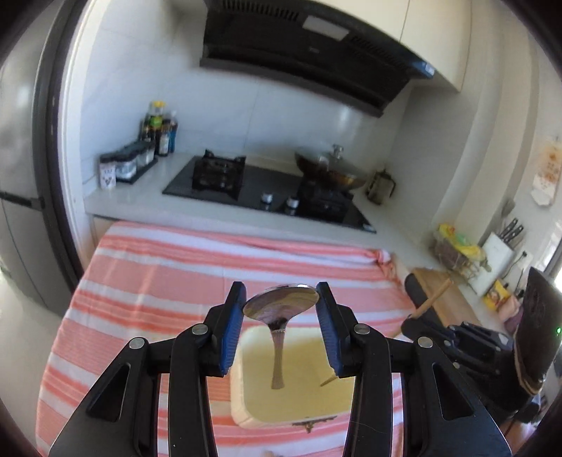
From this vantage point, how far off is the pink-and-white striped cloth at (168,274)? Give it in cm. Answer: about 41.4 cm
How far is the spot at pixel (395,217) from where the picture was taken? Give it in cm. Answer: about 97.0 cm
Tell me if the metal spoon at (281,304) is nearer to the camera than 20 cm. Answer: yes
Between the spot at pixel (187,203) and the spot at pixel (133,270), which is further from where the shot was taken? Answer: the spot at pixel (187,203)
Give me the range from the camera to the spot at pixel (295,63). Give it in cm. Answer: about 67.7 cm
